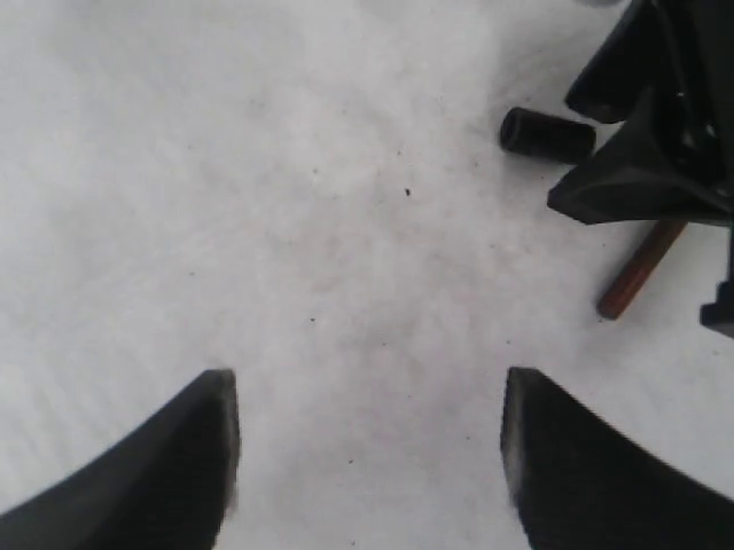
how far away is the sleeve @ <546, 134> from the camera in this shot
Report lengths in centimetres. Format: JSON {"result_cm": 21.9}
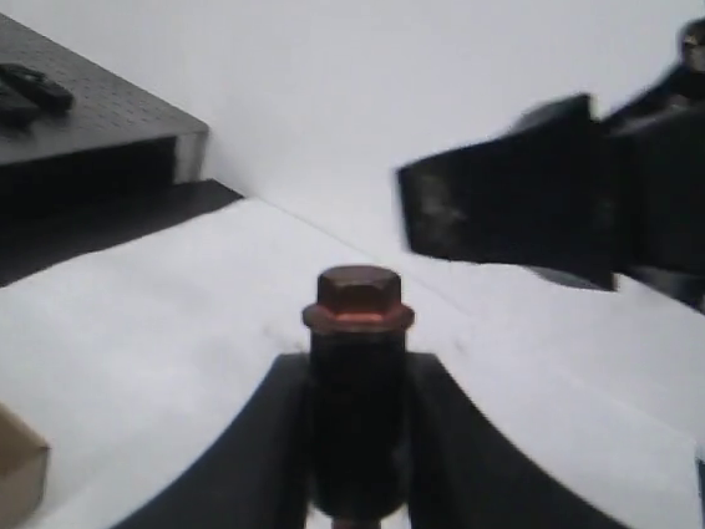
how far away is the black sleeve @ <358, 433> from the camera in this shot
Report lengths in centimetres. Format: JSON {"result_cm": 10.5}
